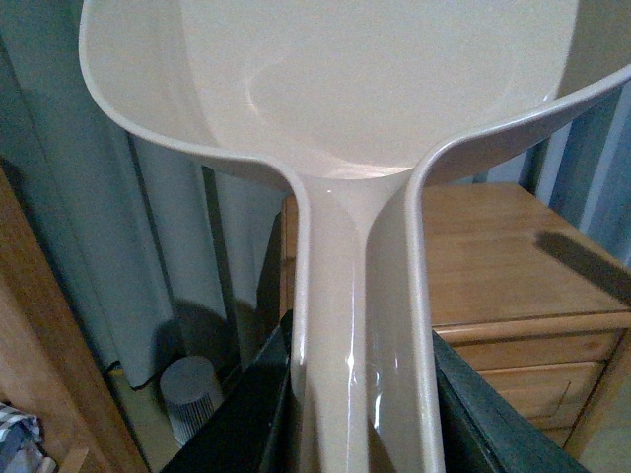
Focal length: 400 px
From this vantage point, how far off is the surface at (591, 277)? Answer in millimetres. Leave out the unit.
539

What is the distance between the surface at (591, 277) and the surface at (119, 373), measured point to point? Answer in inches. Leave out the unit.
41.4

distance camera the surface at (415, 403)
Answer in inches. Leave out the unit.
2.7

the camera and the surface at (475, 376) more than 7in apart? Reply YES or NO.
NO

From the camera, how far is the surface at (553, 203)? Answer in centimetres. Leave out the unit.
80.1

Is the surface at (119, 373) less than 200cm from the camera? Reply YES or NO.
YES

